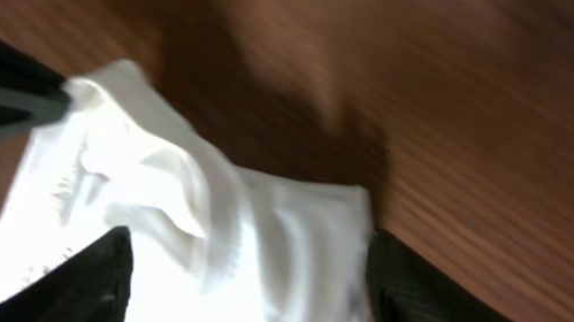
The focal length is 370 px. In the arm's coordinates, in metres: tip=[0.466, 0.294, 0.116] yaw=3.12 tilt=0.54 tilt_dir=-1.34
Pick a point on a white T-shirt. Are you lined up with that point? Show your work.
White T-shirt: at (230, 227)
Spot straight below the gripper: (270, 222)
Gap right in the image ≈ -0.014 m
Gap up in the image ≈ 0.000 m
Image right, in the arm's axes = (cos(yaw), sin(yaw)) = (cos(3.12), sin(3.12)) = (-1.000, 0.022)
Image up, in the arm's axes = (-sin(yaw), cos(yaw)) = (-0.022, -1.000)
Move = gap right × image right + gap up × image up = -0.014 × (-1.000, 0.022) + 0.000 × (-0.022, -1.000) = (0.014, 0.000) m
Goal = tip + move = (0.466, 0.294) + (0.014, 0.000) = (0.480, 0.294) m
Length of the move = √(0.014² + 0.000²) = 0.014 m
Lined up (within 0.02 m)? 0.014 < 0.02, so yes
